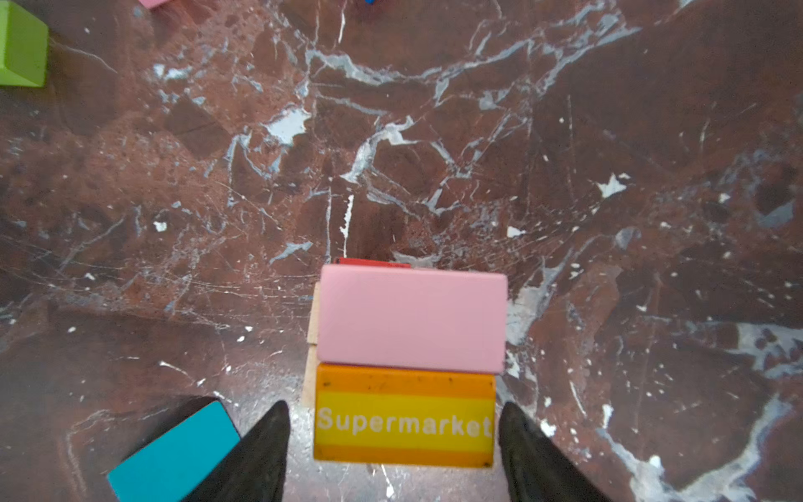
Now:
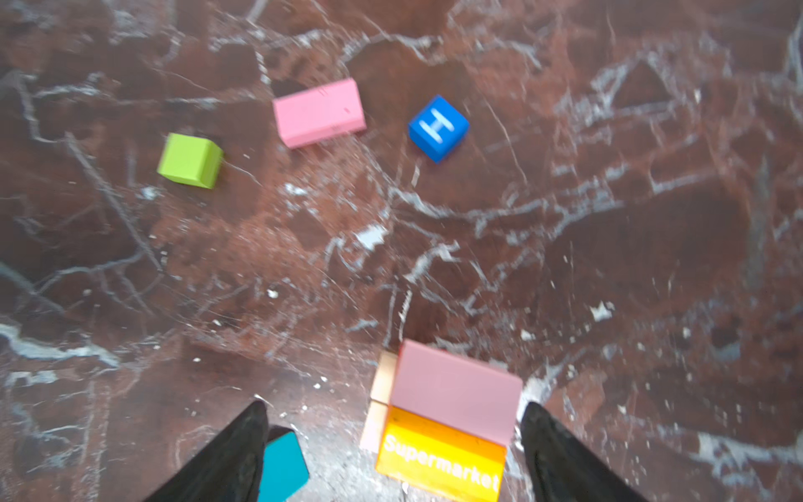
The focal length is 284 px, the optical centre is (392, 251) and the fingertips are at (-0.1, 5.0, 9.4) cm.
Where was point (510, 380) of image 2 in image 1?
[489, 284]
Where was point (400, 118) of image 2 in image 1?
out of view
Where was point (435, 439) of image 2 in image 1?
[389, 394]
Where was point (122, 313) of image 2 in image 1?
out of view
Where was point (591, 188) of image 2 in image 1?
[593, 12]
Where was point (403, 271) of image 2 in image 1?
[339, 169]
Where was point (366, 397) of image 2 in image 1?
[306, 344]
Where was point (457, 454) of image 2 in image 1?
[425, 404]
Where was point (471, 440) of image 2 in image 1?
[443, 380]
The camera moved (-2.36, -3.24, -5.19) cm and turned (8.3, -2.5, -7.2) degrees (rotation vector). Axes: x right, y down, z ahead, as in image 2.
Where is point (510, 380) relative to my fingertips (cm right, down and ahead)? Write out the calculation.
In image 1: (489, 284)
Lens distortion: small, but non-square pixels can throw off triangulation
Estimated depth ≈ 13.8 cm
Right of the camera ≈ 5.8 cm
Down from the camera ≈ 5.8 cm
Offset = (right, down, depth) - fingertips = (5.8, 5.8, 13.8) - (-0.1, 5.0, 9.4) = (5.9, 0.8, 4.4) cm
Would closing now pinch that exact spot? no
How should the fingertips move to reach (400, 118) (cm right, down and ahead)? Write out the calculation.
In image 1: out of view, so can't triangulate
Estimated depth ≈ 21.5 cm
Right of the camera ≈ 0.6 cm
Down from the camera ≈ -9.5 cm
Offset = (right, down, depth) - fingertips = (0.6, -9.5, 21.5) - (-0.1, 5.0, 9.4) = (0.7, -14.5, 12.1) cm
Would closing now pinch that exact spot? no
